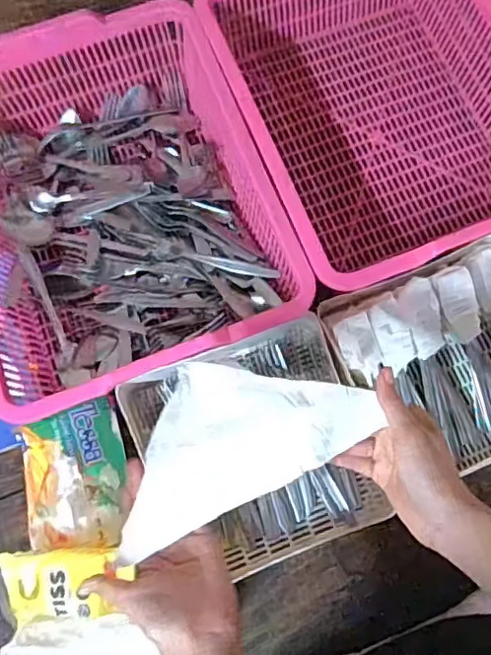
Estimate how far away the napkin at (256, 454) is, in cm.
42.4
